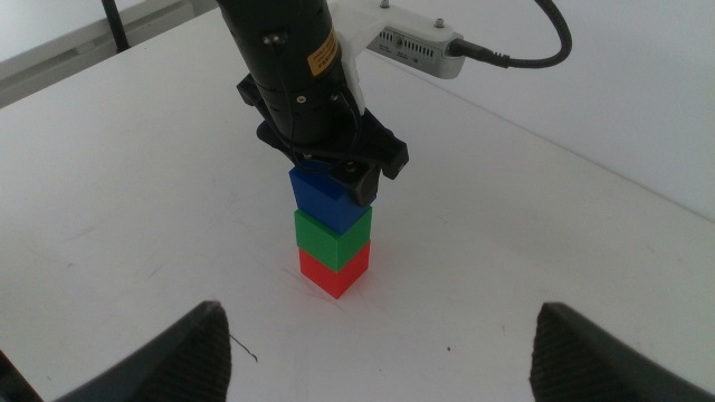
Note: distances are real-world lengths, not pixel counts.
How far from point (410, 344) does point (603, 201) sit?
32.1cm

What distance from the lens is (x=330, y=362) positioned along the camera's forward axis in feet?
1.510

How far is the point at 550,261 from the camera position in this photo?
0.553m

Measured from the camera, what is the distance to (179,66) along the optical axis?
742mm

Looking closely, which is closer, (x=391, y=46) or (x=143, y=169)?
(x=391, y=46)

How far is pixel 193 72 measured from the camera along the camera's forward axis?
0.734m

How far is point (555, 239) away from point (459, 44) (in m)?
0.334

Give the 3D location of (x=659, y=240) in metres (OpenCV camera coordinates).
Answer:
(0.356, 0.043, 0.583)

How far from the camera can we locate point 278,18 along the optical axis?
0.240 metres

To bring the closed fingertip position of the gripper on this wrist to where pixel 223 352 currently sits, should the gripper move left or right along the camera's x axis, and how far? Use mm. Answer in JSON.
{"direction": "left", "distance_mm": 35}

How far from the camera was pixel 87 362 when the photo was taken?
0.448 m

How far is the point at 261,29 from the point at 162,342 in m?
0.187

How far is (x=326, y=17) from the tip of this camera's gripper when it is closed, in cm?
18.8

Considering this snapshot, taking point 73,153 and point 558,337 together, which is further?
point 73,153

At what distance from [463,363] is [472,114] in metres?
0.379

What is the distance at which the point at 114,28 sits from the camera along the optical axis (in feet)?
2.605

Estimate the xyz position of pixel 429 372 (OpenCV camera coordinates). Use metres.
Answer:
(0.072, 0.154, 0.460)

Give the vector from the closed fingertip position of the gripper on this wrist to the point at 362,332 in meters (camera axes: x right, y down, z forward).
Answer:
(0.004, 0.091, 0.363)

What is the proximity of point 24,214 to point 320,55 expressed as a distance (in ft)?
1.476

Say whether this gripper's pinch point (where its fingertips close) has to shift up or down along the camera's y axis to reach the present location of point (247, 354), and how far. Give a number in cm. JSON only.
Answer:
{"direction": "down", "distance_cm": 10.6}

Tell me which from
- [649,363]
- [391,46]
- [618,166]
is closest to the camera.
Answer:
[649,363]

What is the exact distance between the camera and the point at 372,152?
1.083 feet

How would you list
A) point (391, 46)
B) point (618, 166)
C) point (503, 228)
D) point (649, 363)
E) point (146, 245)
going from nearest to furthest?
1. point (649, 363)
2. point (391, 46)
3. point (146, 245)
4. point (503, 228)
5. point (618, 166)

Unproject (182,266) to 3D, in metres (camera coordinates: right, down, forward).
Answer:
(-0.172, 0.064, 0.518)

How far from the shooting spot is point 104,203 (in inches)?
22.24

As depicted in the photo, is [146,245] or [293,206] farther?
[293,206]

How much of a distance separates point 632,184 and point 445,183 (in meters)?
0.242
